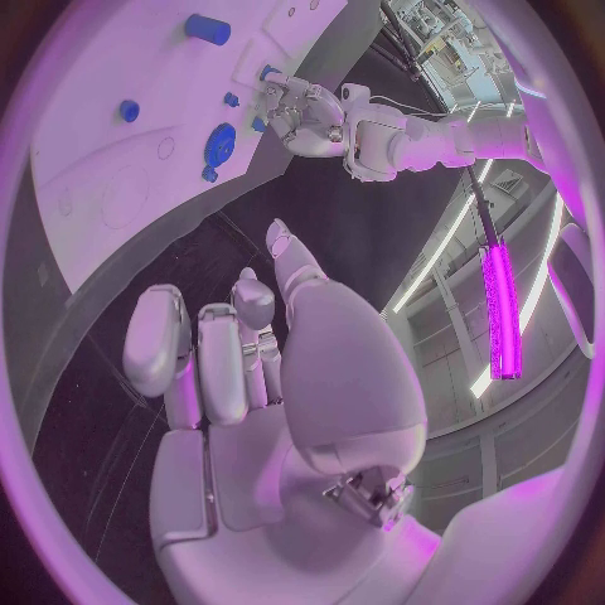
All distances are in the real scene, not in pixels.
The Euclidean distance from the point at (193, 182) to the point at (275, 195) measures 826 mm.
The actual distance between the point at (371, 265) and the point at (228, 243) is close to 983 mm.
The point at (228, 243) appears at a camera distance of 791 mm.
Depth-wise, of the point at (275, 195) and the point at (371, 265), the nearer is the point at (275, 195).
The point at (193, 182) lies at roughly 219 mm from the camera.
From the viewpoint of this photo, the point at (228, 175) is 313 mm away.
